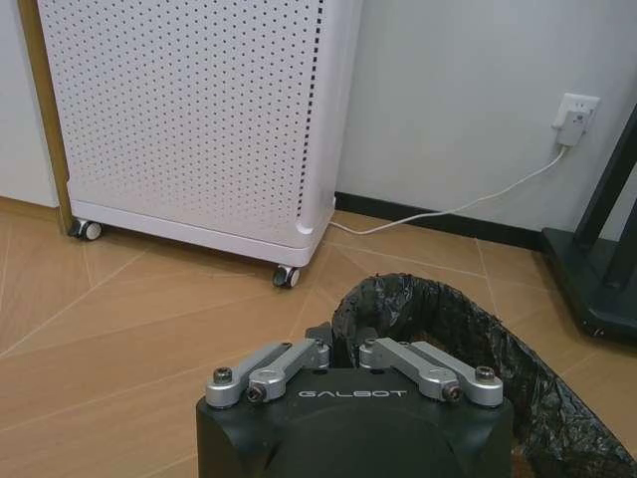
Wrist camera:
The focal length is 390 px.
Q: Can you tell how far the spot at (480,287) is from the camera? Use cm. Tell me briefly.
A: The range from the camera to the spot at (480,287) is 95.3 cm.
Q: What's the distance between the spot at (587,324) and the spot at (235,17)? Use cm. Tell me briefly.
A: The estimated distance from the spot at (235,17) to the spot at (587,324) is 90.9 cm.
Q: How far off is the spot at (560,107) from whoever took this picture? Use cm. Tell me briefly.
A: The range from the camera to the spot at (560,107) is 100.2 cm.
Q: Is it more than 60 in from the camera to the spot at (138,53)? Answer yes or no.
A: No.
